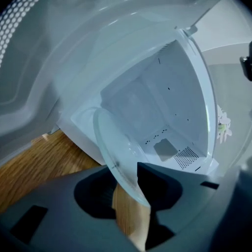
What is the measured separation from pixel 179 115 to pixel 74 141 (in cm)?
29.7

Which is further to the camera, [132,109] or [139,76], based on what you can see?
[132,109]

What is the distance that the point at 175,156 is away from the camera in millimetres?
215

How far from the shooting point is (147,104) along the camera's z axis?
0.320 meters

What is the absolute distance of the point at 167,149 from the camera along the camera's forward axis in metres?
0.263

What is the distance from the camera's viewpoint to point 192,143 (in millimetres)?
197

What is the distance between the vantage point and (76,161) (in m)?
0.102

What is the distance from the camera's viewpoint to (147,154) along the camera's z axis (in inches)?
11.93

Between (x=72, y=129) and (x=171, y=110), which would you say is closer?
(x=72, y=129)

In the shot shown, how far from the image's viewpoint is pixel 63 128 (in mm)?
86

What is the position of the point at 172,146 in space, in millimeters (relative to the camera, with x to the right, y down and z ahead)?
(179, 79, 254)

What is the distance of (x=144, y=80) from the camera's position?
0.842 feet

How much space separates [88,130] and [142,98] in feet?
0.904

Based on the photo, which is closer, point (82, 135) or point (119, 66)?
point (119, 66)

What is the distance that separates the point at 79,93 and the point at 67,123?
4.4 centimetres

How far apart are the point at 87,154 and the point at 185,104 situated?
25.8 cm

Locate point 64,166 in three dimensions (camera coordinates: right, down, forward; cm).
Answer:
(-8.6, 5.7, 7.9)
